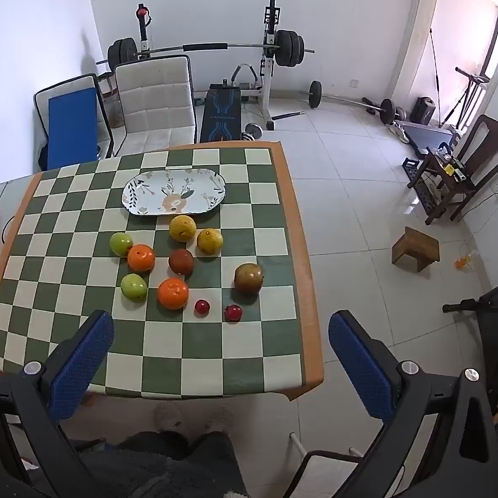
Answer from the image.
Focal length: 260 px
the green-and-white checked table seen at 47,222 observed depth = 64.8 centimetres
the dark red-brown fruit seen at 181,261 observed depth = 52.8 centimetres
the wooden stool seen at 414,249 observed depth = 117.2 centimetres
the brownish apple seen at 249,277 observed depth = 50.0 centimetres
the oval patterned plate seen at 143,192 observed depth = 67.8 centimetres
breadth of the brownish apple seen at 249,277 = 5.8 centimetres
